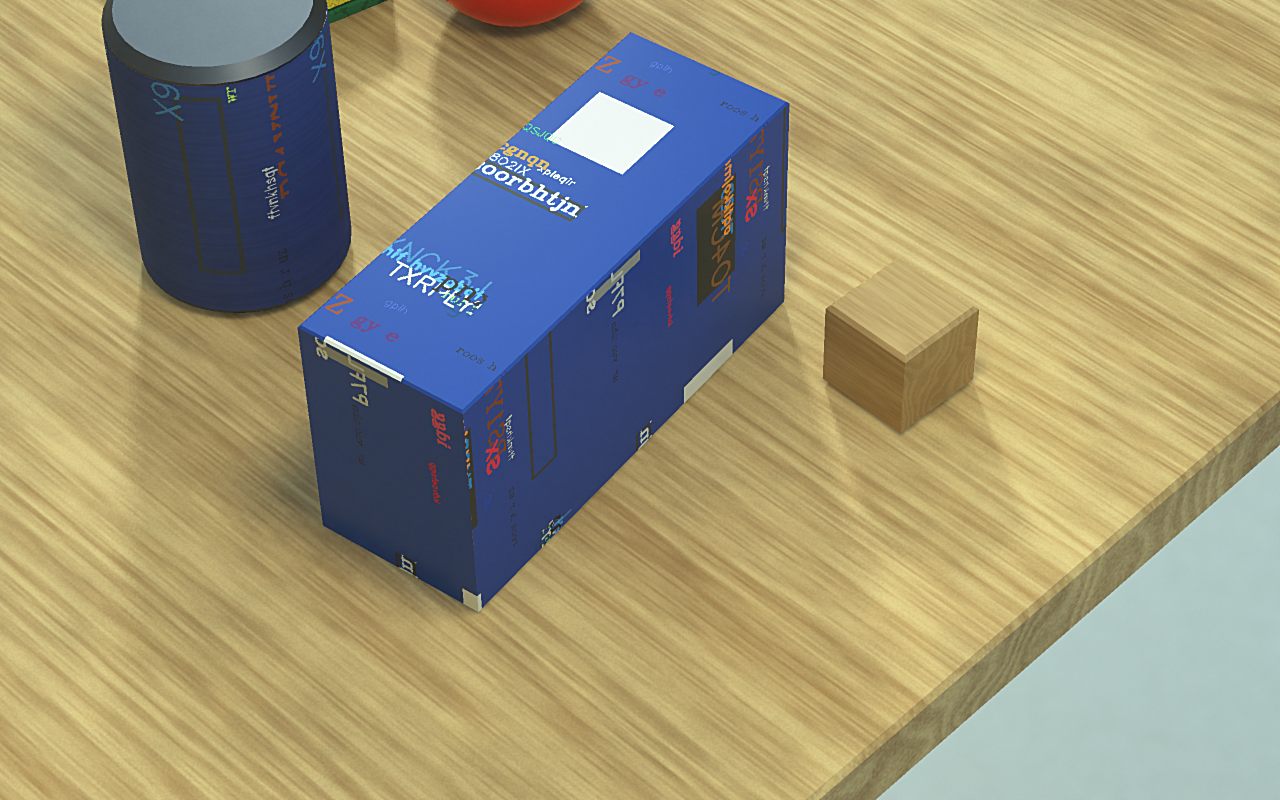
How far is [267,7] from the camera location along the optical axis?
102.7cm

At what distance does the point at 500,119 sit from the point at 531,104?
0.014 metres

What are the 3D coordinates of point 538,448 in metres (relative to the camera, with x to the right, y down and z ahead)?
(-0.032, 0.015, 0.974)

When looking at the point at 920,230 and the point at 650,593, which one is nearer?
the point at 650,593

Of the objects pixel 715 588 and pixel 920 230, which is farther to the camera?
pixel 920 230

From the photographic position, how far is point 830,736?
952 mm

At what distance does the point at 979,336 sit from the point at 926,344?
57mm

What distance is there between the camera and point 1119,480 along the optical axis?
1024 millimetres

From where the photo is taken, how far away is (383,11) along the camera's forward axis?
1200 millimetres

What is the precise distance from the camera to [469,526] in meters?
0.960

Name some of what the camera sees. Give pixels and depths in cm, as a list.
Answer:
- box (547, 317): 95.0 cm
- block (900, 344): 101.9 cm

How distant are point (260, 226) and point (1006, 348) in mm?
256

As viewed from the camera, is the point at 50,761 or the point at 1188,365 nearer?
the point at 50,761

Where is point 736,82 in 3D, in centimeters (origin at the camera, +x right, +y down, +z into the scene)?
(3.2, -10.4, 102.6)

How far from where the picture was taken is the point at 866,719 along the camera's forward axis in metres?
0.956

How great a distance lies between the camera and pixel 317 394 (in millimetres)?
967

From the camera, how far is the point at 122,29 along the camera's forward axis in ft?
3.346

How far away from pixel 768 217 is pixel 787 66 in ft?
0.476
